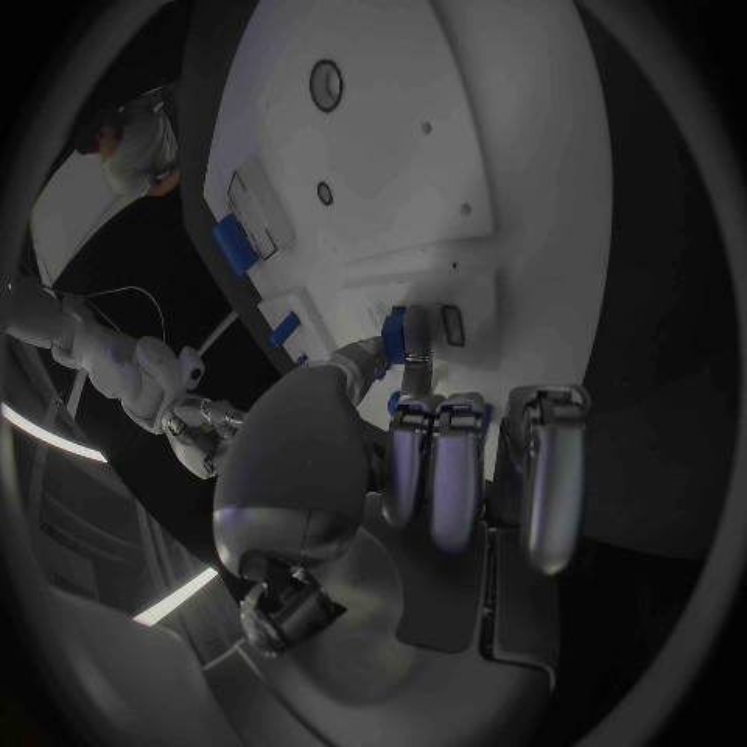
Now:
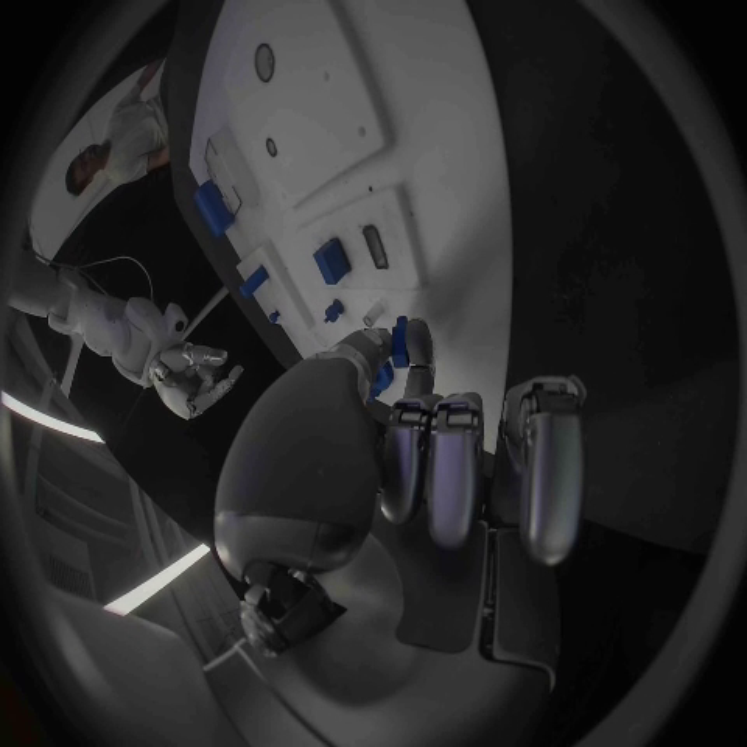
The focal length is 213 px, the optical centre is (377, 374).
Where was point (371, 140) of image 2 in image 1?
[477, 223]
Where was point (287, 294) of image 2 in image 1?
[321, 343]
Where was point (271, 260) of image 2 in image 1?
[305, 308]
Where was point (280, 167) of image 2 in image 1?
[336, 218]
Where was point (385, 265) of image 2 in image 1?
[460, 344]
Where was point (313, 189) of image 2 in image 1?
[381, 252]
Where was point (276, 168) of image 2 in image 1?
[328, 219]
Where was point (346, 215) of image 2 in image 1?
[419, 287]
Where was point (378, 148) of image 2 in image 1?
[485, 234]
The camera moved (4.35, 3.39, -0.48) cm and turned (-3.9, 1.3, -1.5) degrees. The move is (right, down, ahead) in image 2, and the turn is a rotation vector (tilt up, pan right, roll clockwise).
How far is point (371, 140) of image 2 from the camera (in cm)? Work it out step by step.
Match in image 1: (477, 223)
Lens distortion: too large to triangulate
Depth by eye ≈ 7.7 cm
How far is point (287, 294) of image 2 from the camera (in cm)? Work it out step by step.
Match in image 1: (321, 343)
Lens distortion: too large to triangulate
Depth by eye ≈ 24.6 cm
